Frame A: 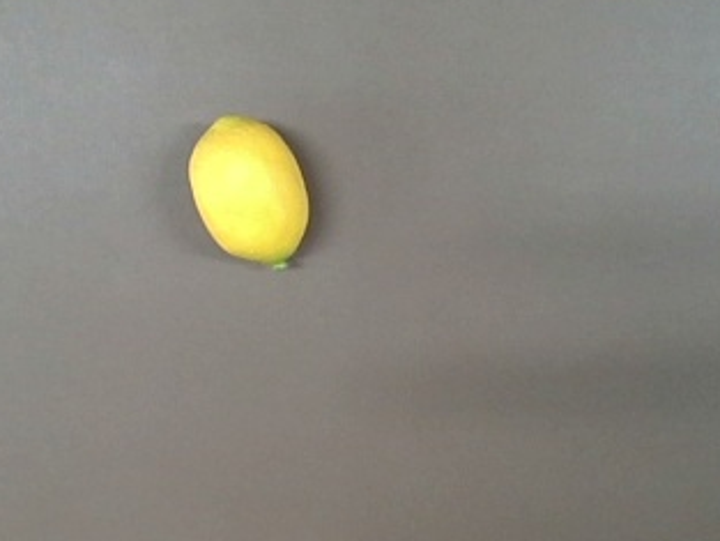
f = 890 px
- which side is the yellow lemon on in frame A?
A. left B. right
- A. left
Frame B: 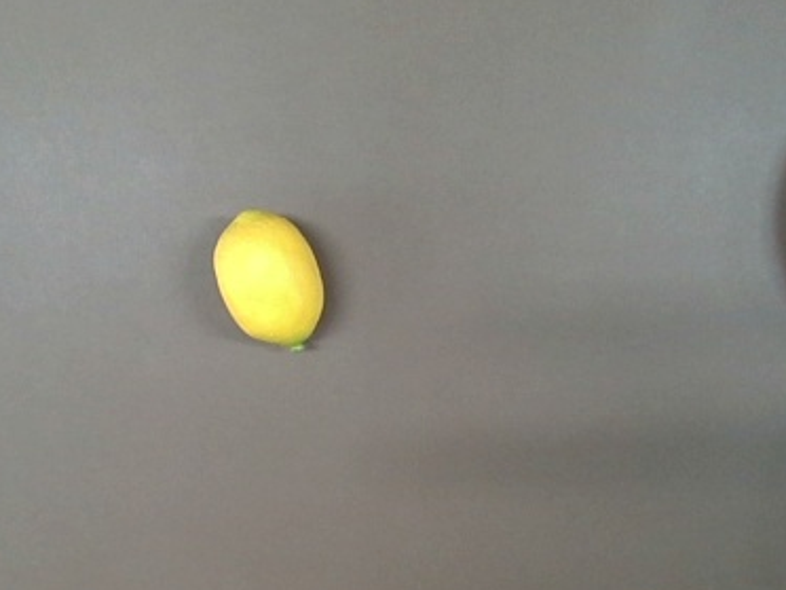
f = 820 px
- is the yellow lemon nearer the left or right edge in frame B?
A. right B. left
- B. left
